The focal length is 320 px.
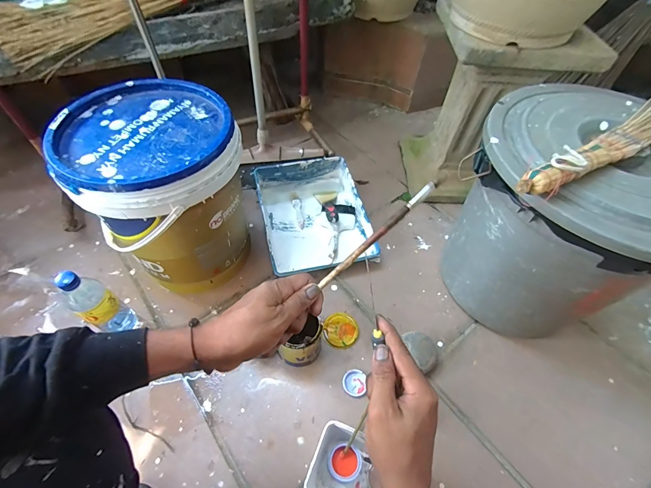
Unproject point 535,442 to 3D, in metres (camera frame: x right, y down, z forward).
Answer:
(0.400, 0.380, 0.613)

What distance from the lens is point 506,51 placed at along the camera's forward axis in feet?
2.488

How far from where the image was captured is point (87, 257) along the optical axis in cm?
81.2

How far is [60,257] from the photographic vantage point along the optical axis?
32.35 inches

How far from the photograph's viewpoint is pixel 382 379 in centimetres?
32.4

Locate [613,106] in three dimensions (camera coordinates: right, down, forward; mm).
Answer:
(534, -255, 595)

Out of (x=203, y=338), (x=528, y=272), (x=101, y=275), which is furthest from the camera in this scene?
(x=101, y=275)

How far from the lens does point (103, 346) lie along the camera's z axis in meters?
0.275

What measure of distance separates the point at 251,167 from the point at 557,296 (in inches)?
33.15

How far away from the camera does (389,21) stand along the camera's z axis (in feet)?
3.522

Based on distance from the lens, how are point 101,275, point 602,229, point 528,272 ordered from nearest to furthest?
point 602,229 → point 528,272 → point 101,275

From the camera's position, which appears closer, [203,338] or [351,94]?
[203,338]

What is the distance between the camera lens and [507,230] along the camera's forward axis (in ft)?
1.847

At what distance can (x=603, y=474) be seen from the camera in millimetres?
585

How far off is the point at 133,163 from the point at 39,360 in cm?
35.0

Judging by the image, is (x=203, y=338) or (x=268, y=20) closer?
(x=203, y=338)

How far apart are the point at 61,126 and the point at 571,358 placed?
1.092 metres

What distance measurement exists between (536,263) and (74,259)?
3.360 ft

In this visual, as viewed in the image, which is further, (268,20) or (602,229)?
(268,20)

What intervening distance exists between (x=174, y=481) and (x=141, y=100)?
0.695m

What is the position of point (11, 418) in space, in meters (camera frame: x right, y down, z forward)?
(-0.235, 0.130, 0.240)

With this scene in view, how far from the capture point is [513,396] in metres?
0.661

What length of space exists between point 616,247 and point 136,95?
0.818 metres
